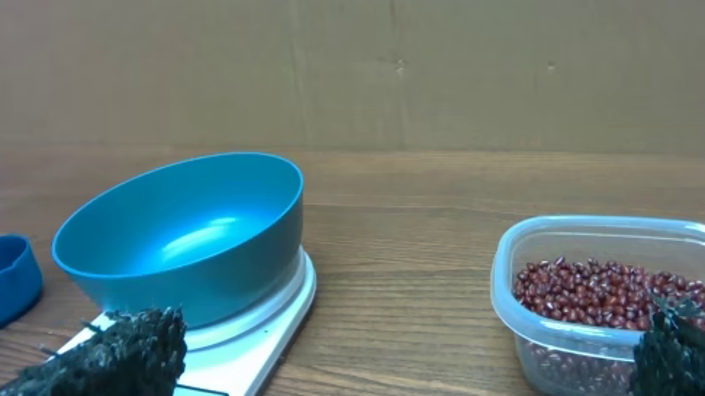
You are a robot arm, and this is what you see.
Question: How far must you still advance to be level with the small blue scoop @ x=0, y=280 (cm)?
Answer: 22.2 cm

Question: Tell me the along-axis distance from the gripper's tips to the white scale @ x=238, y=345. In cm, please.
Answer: 16.3 cm

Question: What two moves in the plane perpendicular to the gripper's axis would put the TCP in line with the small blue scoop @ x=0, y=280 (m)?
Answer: 0.331 m left; 0.167 m down

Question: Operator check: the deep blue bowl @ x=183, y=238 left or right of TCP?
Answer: left

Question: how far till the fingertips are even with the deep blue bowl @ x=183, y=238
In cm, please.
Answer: 26.6 cm

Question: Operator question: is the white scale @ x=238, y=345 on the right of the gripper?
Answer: no

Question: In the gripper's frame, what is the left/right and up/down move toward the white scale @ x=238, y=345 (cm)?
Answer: 12.1 cm left; 17.3 cm down

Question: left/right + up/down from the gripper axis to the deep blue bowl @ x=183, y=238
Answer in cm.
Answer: 20.3 cm left; 15.6 cm down

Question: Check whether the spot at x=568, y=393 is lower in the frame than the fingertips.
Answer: yes

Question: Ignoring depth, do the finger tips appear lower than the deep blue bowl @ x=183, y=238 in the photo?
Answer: yes

